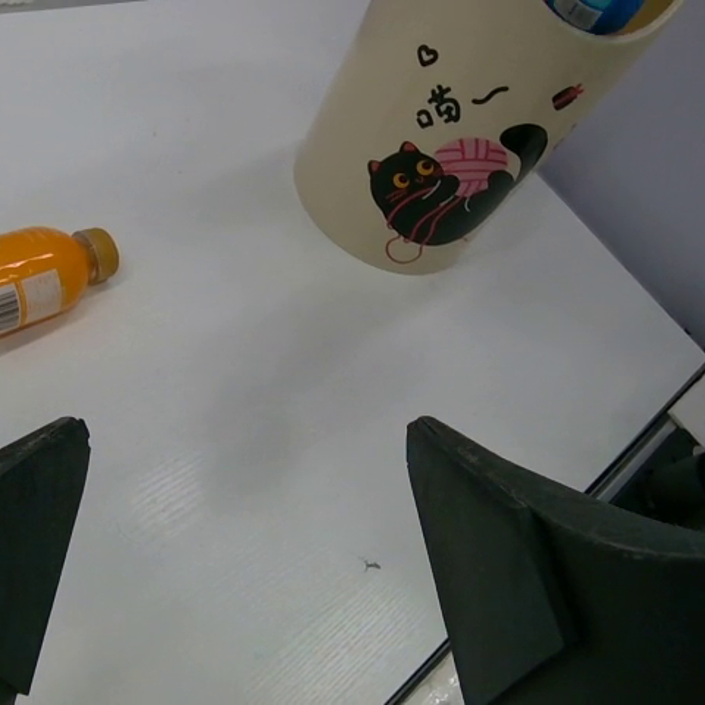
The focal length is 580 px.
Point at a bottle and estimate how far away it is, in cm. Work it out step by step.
Position in the image: (6, 282)
Endpoints: (18, 231), (43, 318)
Size in the image = sqrt((43 - 18)^2 + (318 - 231)^2) = 91 px
Physical size: about 6.2 cm
Depth = focal length * physical size / size in the image = 580 * 6.2 / 91 = 39.5 cm
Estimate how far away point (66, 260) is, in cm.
40.3
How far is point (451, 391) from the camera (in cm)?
52.3
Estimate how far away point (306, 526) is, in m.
0.417
